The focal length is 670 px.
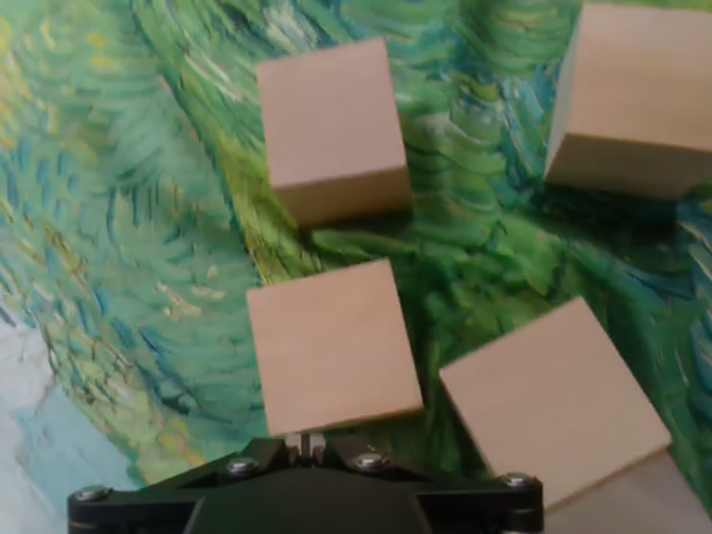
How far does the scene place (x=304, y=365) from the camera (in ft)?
0.868

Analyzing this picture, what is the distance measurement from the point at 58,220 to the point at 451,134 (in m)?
0.211

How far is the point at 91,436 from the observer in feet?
1.069

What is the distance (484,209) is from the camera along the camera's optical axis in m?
0.327

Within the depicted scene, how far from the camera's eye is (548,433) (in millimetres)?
248

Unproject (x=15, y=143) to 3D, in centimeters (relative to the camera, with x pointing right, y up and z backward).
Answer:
(-18.9, 6.9, -36.4)

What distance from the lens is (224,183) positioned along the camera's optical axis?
344mm

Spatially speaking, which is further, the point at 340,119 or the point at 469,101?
the point at 469,101

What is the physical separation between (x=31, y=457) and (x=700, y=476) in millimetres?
308

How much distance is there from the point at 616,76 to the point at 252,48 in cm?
18.6

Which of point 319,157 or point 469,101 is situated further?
point 469,101

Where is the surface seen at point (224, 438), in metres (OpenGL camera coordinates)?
(-0.062, -0.081, -0.316)

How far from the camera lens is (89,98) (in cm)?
36.4

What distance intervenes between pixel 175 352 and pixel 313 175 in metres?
0.119

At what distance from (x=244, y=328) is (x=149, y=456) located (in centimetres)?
7.6

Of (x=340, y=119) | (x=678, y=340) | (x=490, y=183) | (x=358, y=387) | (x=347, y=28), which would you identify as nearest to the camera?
(x=358, y=387)

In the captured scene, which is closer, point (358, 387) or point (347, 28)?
point (358, 387)

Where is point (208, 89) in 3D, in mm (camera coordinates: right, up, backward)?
(-80, 96, -358)

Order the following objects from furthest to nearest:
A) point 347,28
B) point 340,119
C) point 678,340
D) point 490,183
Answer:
point 347,28 → point 490,183 → point 678,340 → point 340,119

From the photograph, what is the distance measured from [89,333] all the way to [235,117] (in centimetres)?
13.5

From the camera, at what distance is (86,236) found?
0.348 meters

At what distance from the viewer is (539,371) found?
0.254 m

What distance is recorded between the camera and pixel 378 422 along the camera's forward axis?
310 mm
